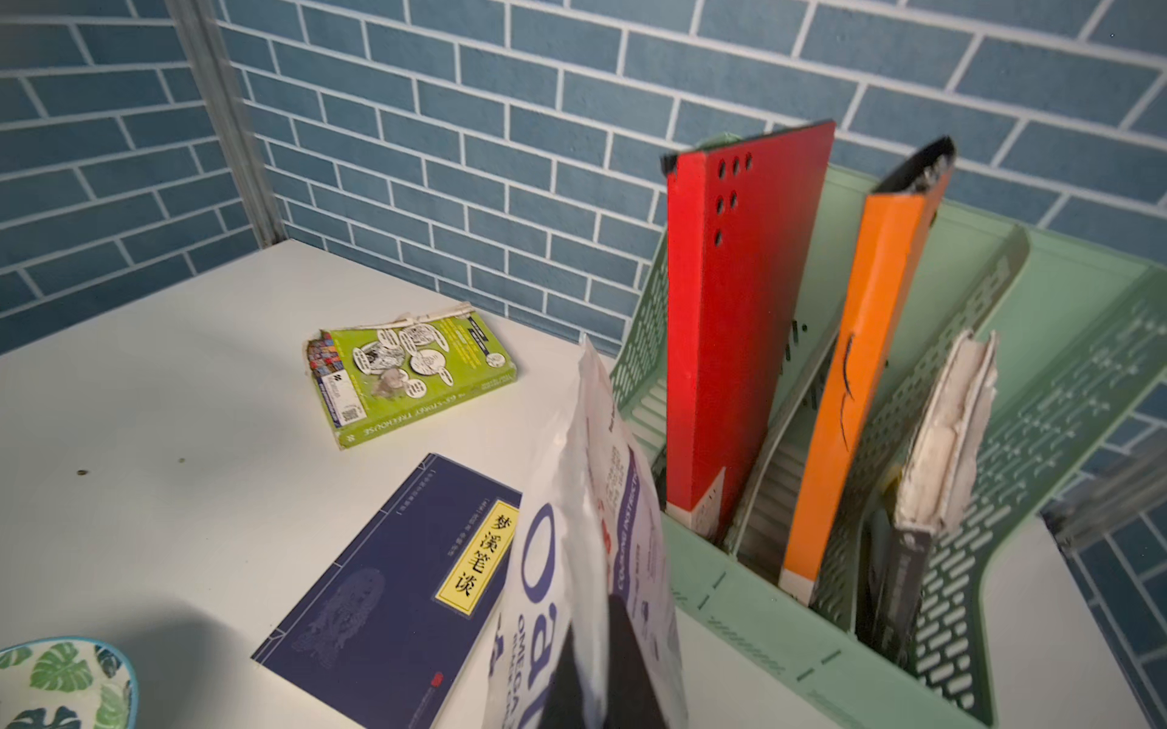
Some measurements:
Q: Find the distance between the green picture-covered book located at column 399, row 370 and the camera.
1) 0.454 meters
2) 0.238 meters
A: 1) 0.454 meters
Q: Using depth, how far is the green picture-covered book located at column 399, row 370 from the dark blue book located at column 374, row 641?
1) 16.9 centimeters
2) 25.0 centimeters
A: 2) 25.0 centimeters
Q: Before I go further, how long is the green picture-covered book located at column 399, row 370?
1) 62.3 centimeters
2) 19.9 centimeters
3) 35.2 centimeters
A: 2) 19.9 centimeters
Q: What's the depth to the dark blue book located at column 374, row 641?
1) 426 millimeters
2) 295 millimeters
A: 2) 295 millimeters
